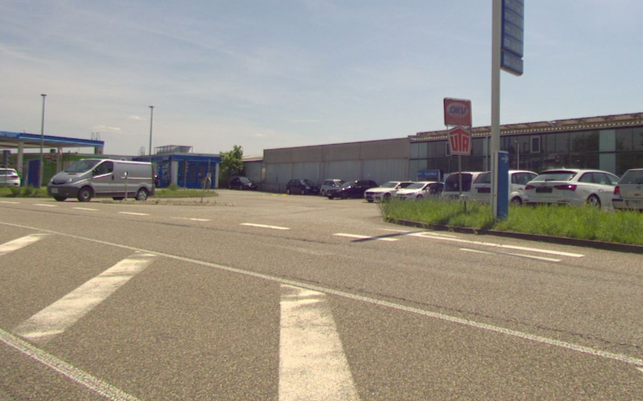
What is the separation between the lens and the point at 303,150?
56.1 m

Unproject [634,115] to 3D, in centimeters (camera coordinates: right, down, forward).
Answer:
(1721, -448, 2942)

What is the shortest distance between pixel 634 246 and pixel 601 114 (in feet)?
81.6

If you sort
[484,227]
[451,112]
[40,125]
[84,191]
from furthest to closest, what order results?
[40,125] → [84,191] → [451,112] → [484,227]

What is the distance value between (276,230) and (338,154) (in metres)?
39.6

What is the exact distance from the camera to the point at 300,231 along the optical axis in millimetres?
11399

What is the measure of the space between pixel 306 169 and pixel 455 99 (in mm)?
40376

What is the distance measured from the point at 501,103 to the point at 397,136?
98.4ft

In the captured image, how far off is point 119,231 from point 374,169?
35993 mm

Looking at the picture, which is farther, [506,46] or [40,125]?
[40,125]

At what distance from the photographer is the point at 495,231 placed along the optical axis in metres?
10.7

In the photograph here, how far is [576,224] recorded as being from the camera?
9620 millimetres

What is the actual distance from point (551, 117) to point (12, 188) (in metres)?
30.4

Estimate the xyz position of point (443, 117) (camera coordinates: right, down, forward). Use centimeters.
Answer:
(347, -227, 1566)

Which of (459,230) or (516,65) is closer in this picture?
(459,230)

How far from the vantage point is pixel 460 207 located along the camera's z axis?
13.4m

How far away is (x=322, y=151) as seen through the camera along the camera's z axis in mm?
53044

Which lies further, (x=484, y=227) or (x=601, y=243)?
(x=484, y=227)

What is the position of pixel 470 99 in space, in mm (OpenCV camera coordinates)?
(4435, -2915, 16230)

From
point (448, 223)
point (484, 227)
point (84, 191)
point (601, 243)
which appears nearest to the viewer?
point (601, 243)

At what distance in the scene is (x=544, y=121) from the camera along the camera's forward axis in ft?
111

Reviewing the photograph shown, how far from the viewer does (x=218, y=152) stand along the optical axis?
71257 mm

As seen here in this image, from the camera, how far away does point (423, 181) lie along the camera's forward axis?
3669 cm
